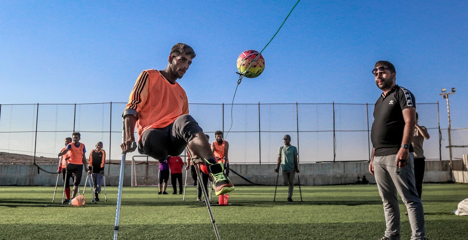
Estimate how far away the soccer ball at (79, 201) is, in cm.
1018.0
